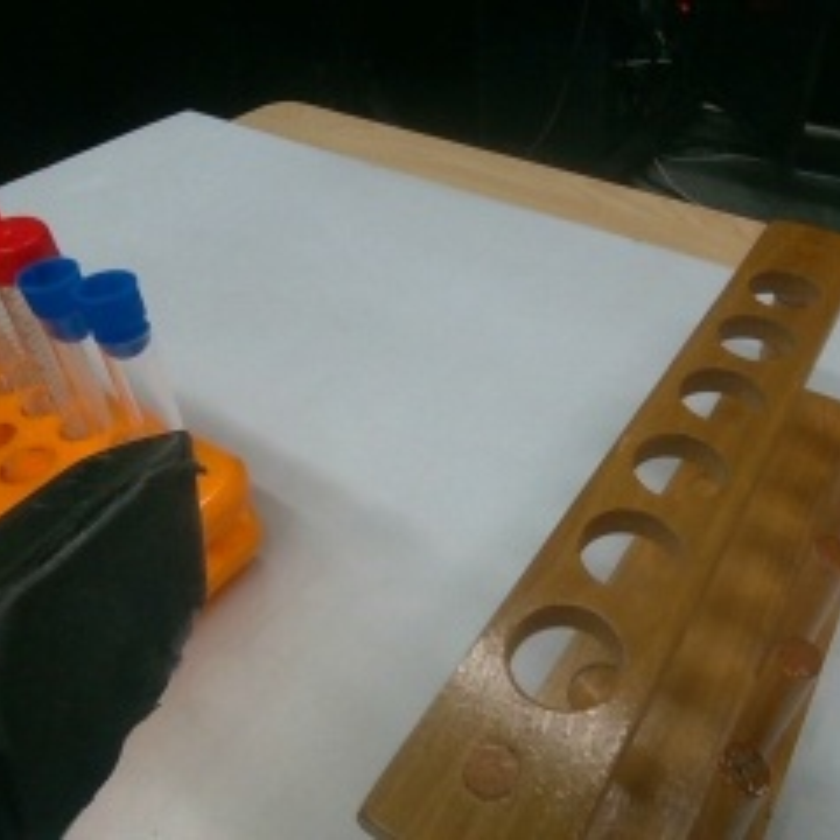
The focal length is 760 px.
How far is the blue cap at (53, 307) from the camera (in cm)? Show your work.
Actual span ≈ 2.1 cm
Opposite edges: (46, 262), (59, 338)
Span in pixels = √((59 − 46)² + (338 − 262)²) = 77 px
Distance = focal length × actual span ÷ span in pixels = 760 × 2.1 ÷ 77 = 20.7 cm
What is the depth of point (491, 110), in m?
1.55
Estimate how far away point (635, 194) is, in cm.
52.1
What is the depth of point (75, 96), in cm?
111.9
